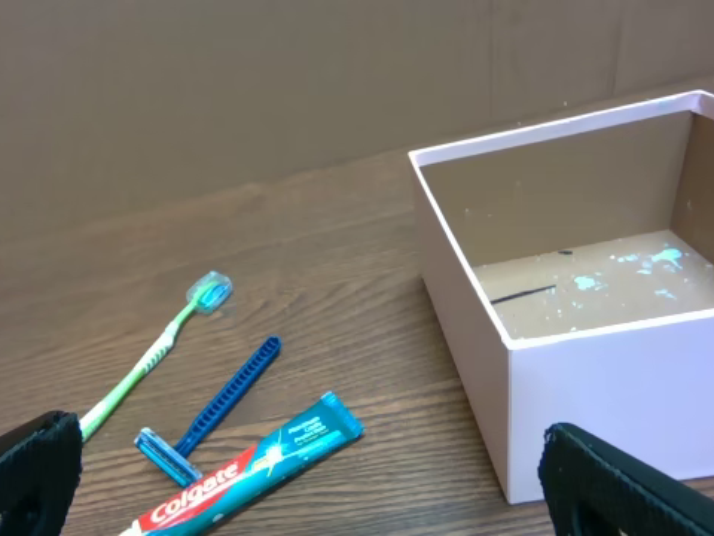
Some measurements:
> How far is the box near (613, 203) from the end effector fingertips? Answer in a sentence.
The fingertips are 338 mm from the box.
